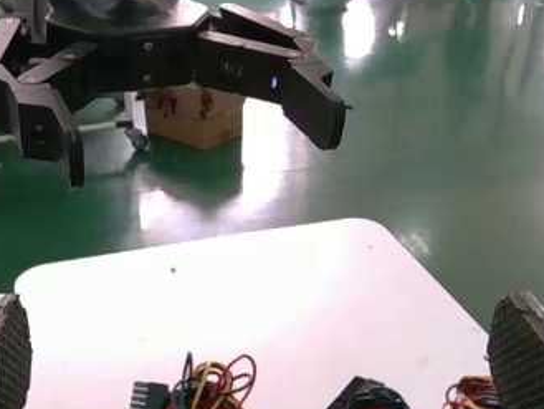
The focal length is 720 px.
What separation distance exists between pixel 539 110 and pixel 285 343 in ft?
8.290

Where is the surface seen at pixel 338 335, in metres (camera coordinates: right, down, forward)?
(0.075, 0.152, 0.831)

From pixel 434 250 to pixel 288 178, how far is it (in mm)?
602

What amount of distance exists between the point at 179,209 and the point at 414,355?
156.6cm

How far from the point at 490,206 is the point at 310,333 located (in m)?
1.627

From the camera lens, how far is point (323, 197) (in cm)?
236.2

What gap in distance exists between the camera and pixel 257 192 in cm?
238.3

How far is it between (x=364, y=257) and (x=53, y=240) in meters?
1.408

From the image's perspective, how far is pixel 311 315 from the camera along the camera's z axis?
86.4 centimetres

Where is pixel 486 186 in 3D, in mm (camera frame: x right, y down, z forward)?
(697, -53, 2449)

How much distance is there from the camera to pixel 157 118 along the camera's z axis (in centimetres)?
272.4

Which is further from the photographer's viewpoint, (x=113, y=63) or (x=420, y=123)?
(x=420, y=123)

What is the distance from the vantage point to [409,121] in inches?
115.95

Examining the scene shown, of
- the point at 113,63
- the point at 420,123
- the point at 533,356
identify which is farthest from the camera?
the point at 420,123

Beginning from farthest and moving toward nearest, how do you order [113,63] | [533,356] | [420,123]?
1. [420,123]
2. [113,63]
3. [533,356]

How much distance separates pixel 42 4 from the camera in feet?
1.202

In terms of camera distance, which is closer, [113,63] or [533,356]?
[533,356]

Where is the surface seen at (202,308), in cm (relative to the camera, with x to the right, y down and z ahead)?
(-8.6, 12.7, 86.7)

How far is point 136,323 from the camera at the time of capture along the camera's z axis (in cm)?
83.4

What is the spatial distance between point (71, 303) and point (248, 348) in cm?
23.2

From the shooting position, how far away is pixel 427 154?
2.656m

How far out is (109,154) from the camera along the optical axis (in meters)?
2.662
